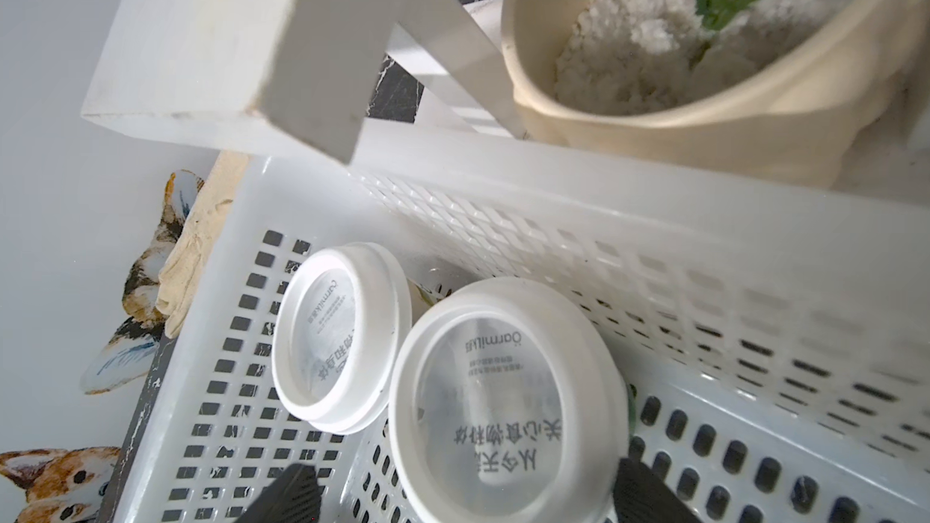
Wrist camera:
- On a centred gripper, which side is a bumper pad against the potted plant least needed, right or left?
= left
- If the potted plant were pushed a little toward the left edge of the frame, would it get farther from the centre?
= no
- Which side of the basket at x=831, y=336 do I nudge, left or right, so it ends up closer to the middle of the image?
= right
